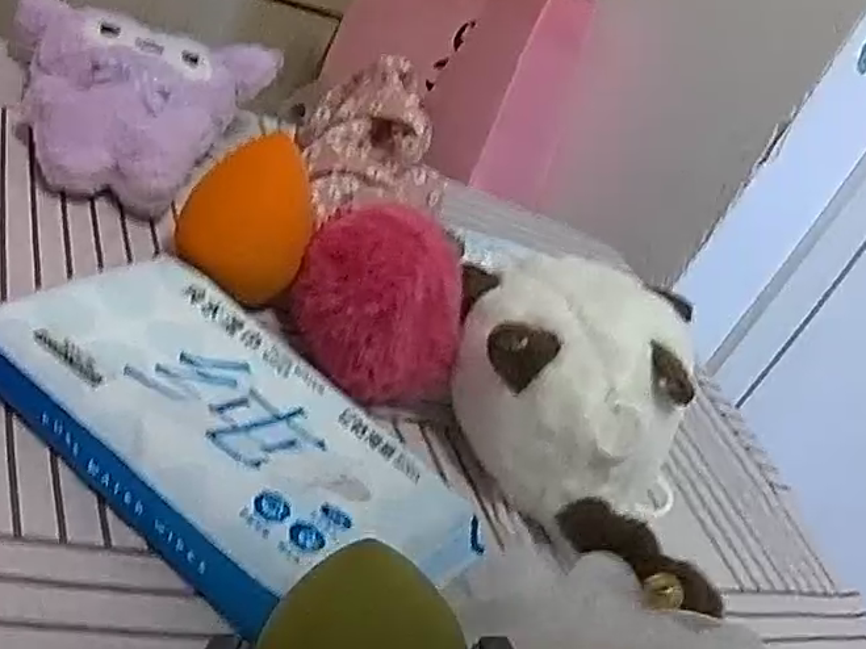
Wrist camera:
The depth of the pink puff located at column 379, row 285 is 0.268 m.
Along the camera's viewing axis, the orange sponge located at column 247, row 221 is 0.271 m out.
For the pink puff located at column 379, row 285, the width is 0.050 m.
The camera is separated from the white panda plush located at column 576, row 363 by 0.250 m.
A grasp on the orange sponge located at column 247, row 221 requires a jaw opening of about 0.036 m.
